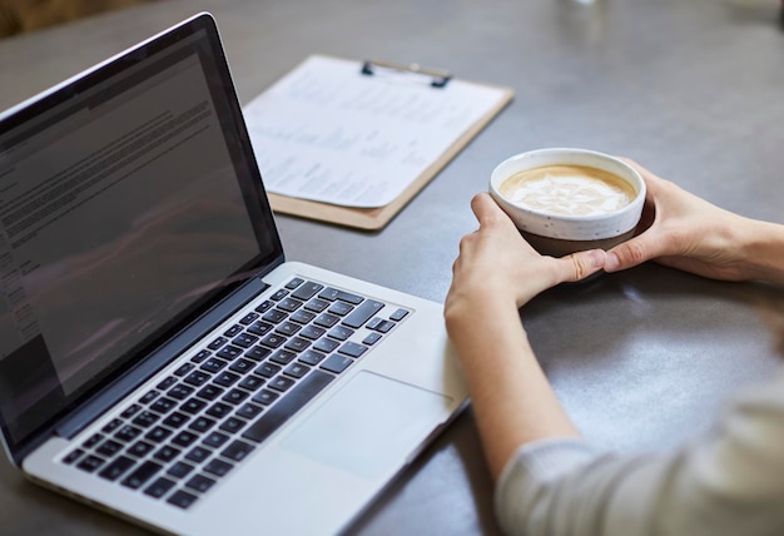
(1) Which one's further back, the clipboard clip or the laptop keyboard?
Solution: the clipboard clip
(2) Could you estimate how far the coffee cup at pixel (569, 198) is from the camera? (in centimetres)
Solution: 109.6 centimeters
(3) Estimate the distance that separates the keyboard key at pixel (288, 406) and the clipboard at pixel (422, 174). (in centimetres)
Solution: 31.7 centimeters
(4) Taking the keyboard key at pixel (288, 406) as the closer one, how much farther is the paper on clipboard at pixel (356, 129)? (in centimetres)
Solution: 32.5 centimeters
(5) What's the camera depth reading for the spot at pixel (370, 9)? (in centimetres)
Solution: 153.5 centimeters
(6) Of the spot at pixel (596, 195) and the spot at pixel (489, 48), which one is farther from the camera?
Solution: the spot at pixel (489, 48)
(7) Can you see whether the spot at pixel (242, 337) or the clipboard at pixel (422, 174) is farther from the camera?
Solution: the clipboard at pixel (422, 174)
